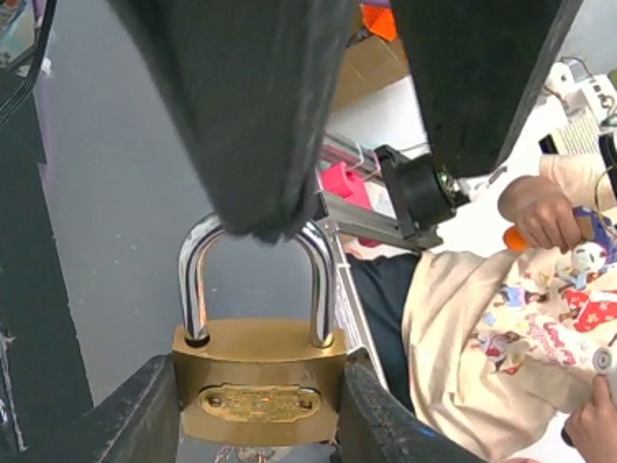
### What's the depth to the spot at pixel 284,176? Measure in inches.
3.0

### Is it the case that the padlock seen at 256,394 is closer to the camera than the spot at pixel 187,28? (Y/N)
N

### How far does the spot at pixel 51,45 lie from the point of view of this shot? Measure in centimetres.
46.6

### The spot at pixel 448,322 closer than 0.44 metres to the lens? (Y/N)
N

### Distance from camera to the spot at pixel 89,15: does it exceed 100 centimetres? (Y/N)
N

